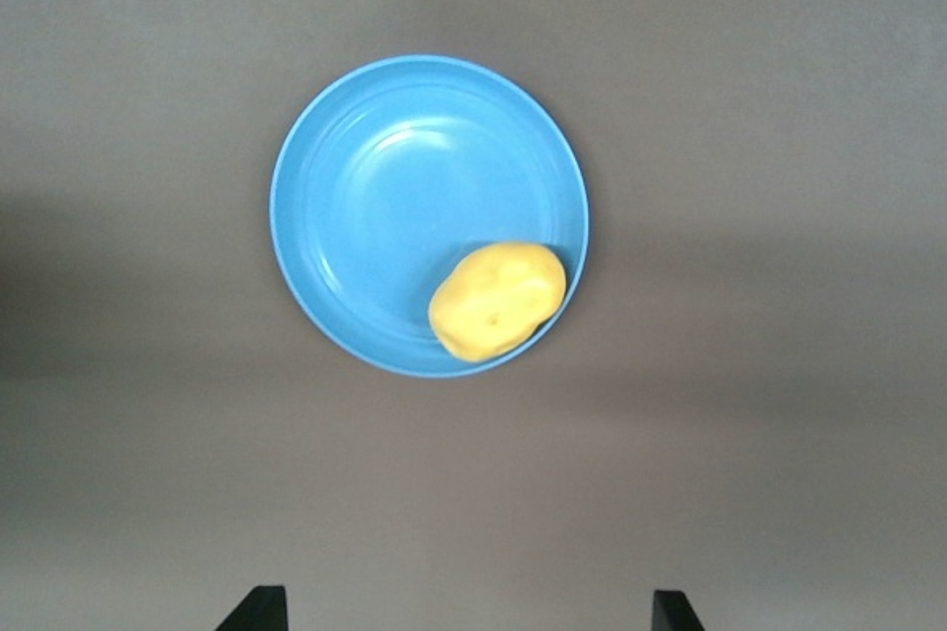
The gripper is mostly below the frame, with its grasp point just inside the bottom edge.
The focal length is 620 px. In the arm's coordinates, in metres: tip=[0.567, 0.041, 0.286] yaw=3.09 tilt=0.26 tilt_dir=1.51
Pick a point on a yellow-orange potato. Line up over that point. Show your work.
Yellow-orange potato: at (497, 300)
Going straight down, the gripper lands at: (496, 332)
Gap right in the image ≈ 0.001 m
Gap up in the image ≈ 0.021 m
Image right, in the arm's axes = (cos(yaw), sin(yaw)) = (cos(3.09), sin(3.09)) = (-0.999, 0.052)
Image up, in the arm's axes = (-sin(yaw), cos(yaw)) = (-0.052, -0.999)
Move = gap right · image right + gap up · image up = 0.001 · (-0.999, 0.052) + 0.021 · (-0.052, -0.999) = (-0.002, -0.021) m
New position = tip + move = (0.567, 0.041) + (-0.002, -0.021) = (0.565, 0.020) m
Distance to move = √((-0.002)² + (-0.021)²) = 0.021 m
Lined up before the move (within 0.02 m)? 0.021 ≥ 0.02, so no
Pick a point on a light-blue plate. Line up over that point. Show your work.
Light-blue plate: at (386, 199)
Going straight down, the gripper lands at: (496, 332)
Gap right in the image ≈ -0.071 m
Gap up in the image ≈ 0.077 m
Image right, in the arm's axes = (cos(yaw), sin(yaw)) = (cos(3.09), sin(3.09)) = (-0.999, 0.052)
Image up, in the arm's axes = (-sin(yaw), cos(yaw)) = (-0.052, -0.999)
Move = gap right · image right + gap up · image up = -0.071 · (-0.999, 0.052) + 0.077 · (-0.052, -0.999) = (0.067, -0.081) m
New position = tip + move = (0.567, 0.041) + (0.067, -0.081) = (0.634, -0.040) m
Distance to move = √(0.067² + (-0.081)²) = 0.105 m
Lined up before the move (within 0.02 m)? 0.105 ≥ 0.02, so no
